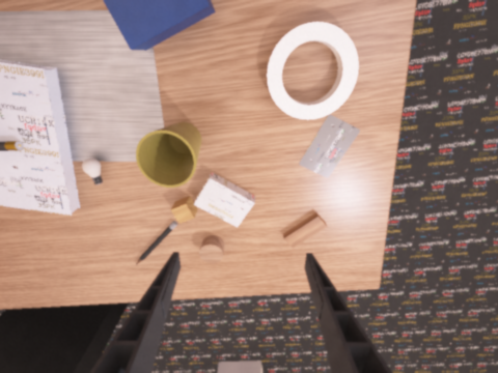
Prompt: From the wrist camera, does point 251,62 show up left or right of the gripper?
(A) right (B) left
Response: (A)

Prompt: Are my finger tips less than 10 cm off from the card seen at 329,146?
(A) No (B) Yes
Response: (A)

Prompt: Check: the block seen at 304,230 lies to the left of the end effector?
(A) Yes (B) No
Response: (B)

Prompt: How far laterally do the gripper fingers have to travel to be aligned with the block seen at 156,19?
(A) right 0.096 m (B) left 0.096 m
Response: (B)

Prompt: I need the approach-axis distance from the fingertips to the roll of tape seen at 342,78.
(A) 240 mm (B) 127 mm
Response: (A)

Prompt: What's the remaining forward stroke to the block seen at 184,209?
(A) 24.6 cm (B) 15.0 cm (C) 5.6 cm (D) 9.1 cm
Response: (A)

